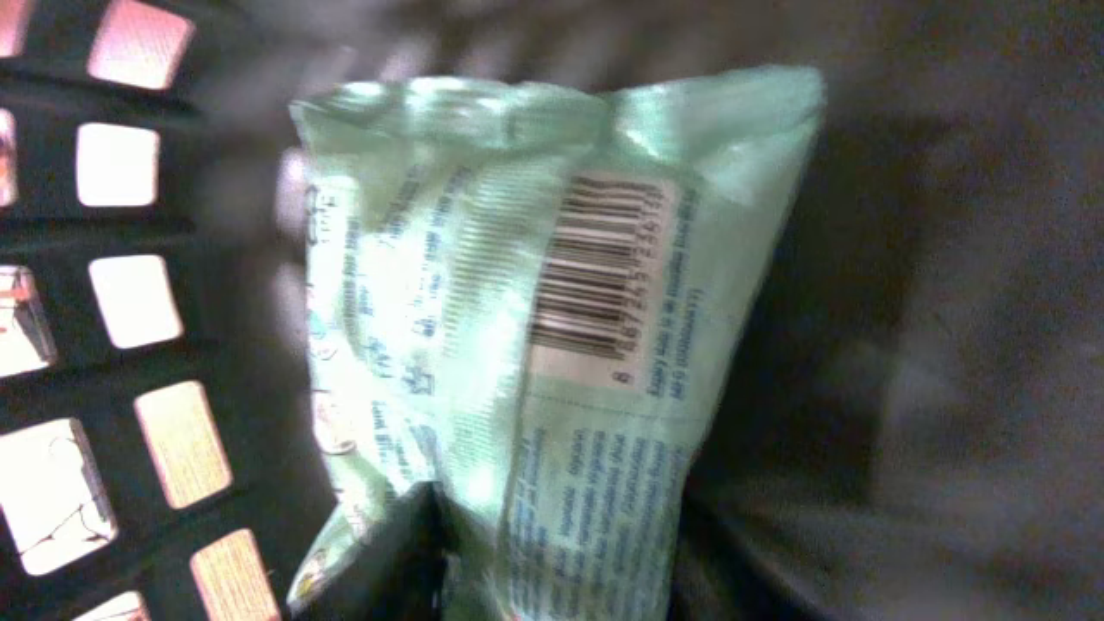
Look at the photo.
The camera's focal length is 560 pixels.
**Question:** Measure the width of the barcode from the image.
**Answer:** 14mm

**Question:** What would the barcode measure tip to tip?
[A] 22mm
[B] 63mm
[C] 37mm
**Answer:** A

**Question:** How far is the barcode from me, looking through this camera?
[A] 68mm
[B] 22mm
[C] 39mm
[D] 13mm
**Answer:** A

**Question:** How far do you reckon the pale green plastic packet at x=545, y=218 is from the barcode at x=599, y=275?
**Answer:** 10mm

